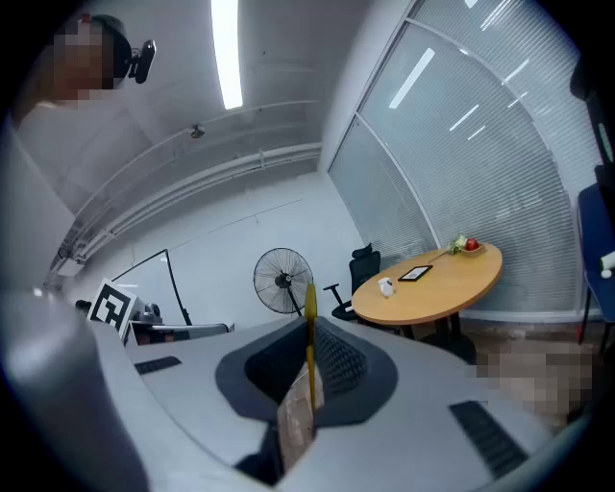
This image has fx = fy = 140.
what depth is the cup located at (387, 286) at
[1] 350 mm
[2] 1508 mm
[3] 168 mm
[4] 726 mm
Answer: [4]
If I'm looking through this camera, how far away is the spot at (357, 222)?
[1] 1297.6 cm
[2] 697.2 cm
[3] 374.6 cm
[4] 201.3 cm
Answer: [4]
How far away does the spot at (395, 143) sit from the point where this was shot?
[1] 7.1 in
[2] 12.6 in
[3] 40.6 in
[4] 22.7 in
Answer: [3]
